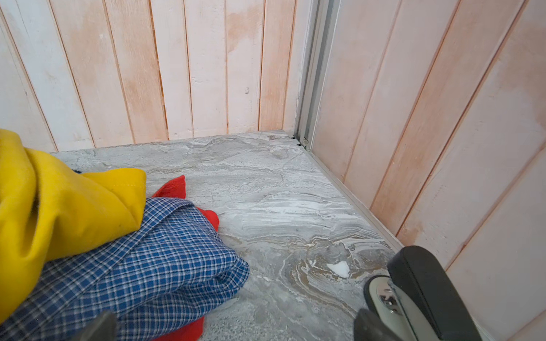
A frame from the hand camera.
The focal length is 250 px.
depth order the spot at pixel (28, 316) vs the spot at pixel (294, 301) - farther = spot at pixel (294, 301)
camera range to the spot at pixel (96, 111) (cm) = 39
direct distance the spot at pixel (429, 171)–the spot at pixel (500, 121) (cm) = 8
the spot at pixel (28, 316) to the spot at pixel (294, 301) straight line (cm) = 19
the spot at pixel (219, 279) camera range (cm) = 19
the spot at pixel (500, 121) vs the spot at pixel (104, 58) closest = spot at pixel (500, 121)
